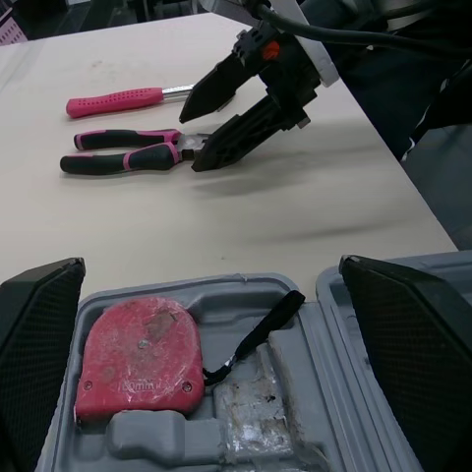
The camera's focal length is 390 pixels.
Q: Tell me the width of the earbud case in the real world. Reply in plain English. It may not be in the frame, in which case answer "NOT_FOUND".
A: NOT_FOUND
Q: Does the photo show a red tape measure? Reply YES or NO.
A: YES.
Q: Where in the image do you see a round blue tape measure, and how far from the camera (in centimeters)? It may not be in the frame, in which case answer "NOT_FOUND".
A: NOT_FOUND
